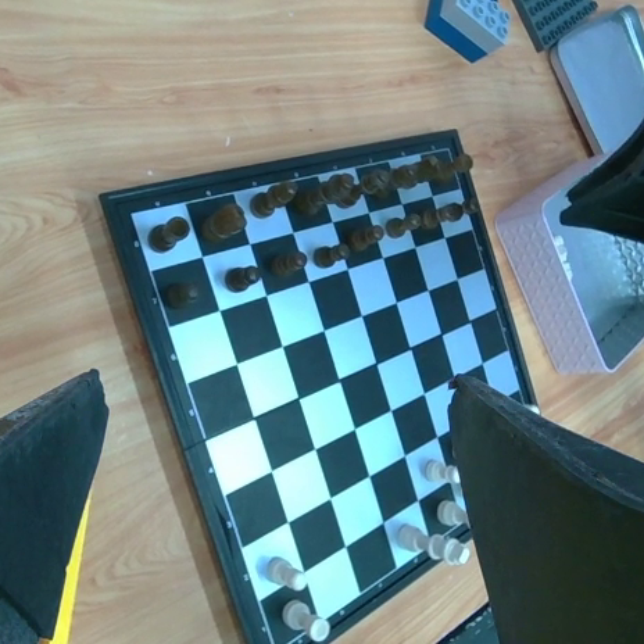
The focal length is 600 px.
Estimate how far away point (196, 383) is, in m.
0.37
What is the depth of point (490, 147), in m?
0.57
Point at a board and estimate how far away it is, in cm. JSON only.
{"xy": [321, 382], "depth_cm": 41.2}
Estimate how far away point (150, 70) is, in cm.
39.6
